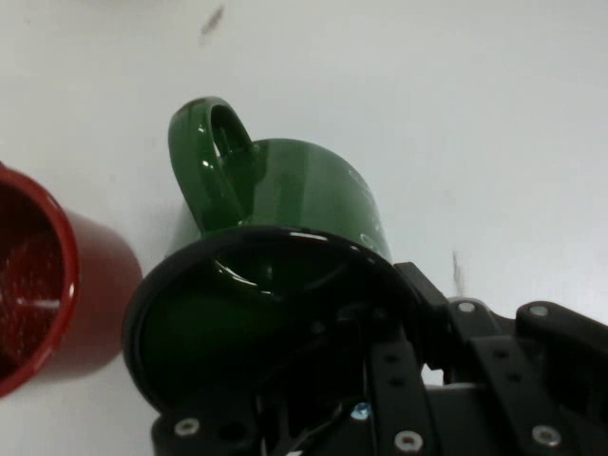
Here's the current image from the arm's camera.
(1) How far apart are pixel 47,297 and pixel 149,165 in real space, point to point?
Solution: 8.8cm
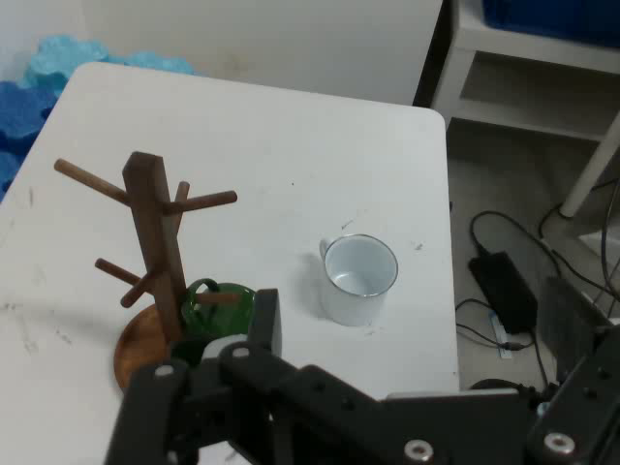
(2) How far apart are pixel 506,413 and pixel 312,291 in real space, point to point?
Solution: 61.7cm
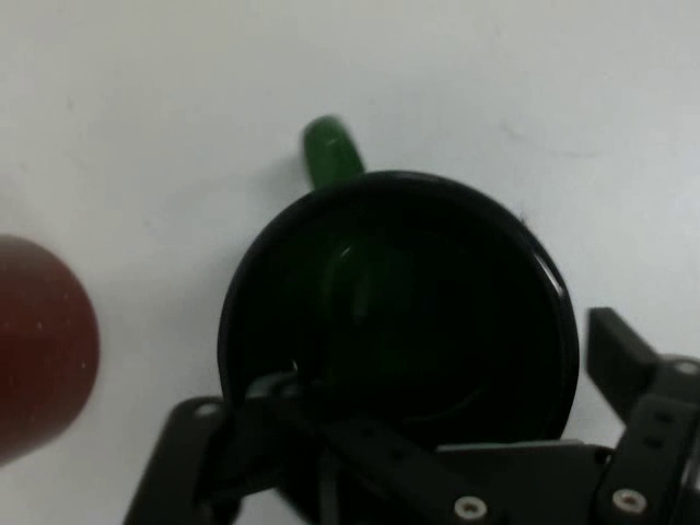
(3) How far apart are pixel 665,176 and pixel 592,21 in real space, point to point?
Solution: 6.1cm
